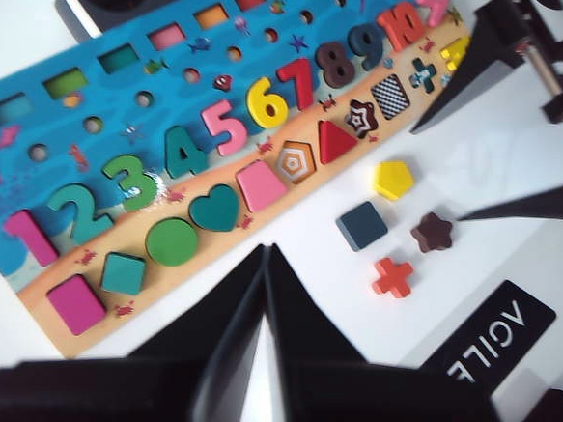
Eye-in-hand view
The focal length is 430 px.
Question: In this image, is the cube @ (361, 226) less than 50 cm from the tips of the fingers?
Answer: Yep.

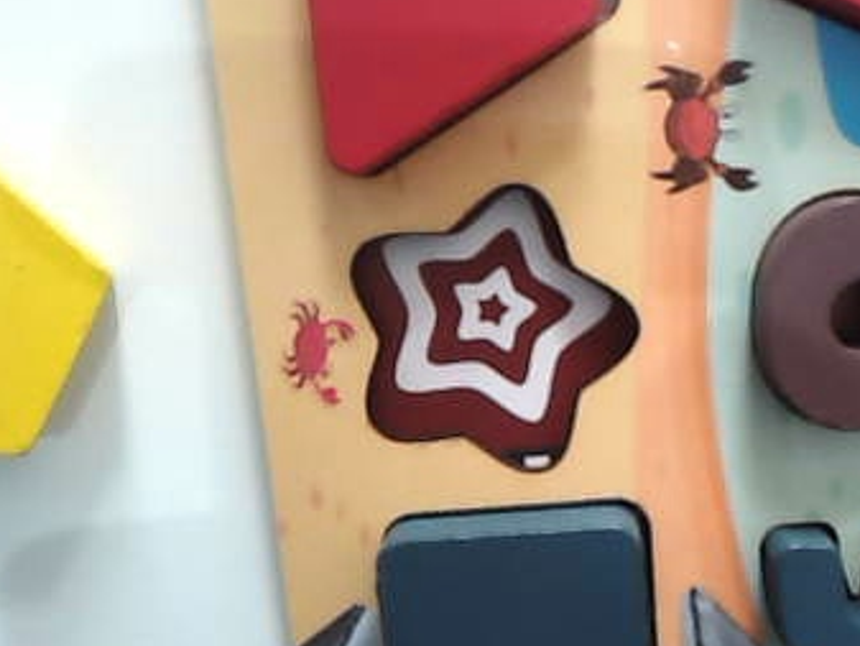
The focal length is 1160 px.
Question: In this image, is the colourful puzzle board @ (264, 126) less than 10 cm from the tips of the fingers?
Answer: Yep.

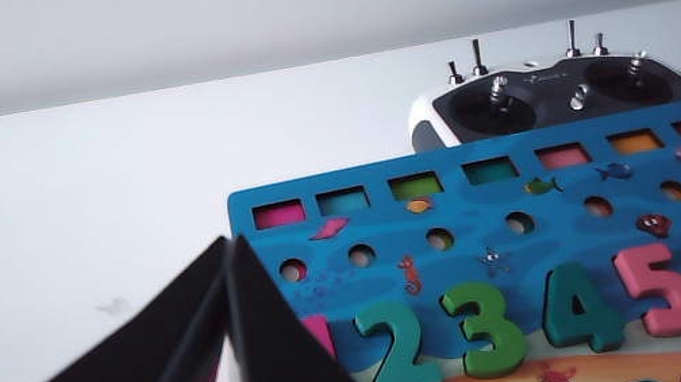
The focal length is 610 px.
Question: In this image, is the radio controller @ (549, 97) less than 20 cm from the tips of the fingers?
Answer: Nope.

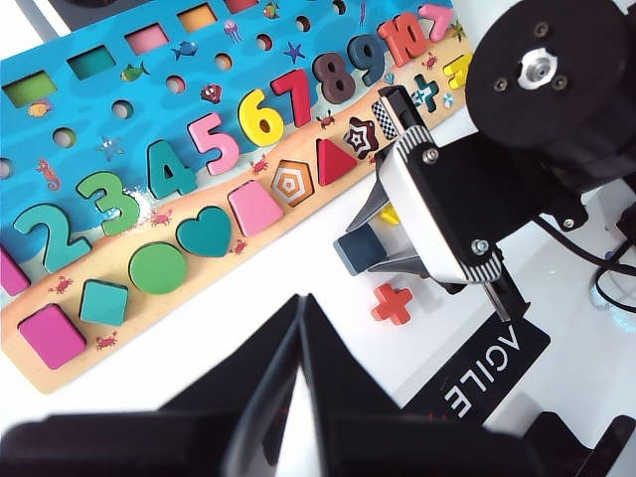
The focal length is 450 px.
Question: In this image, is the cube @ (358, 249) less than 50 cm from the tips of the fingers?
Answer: Yep.

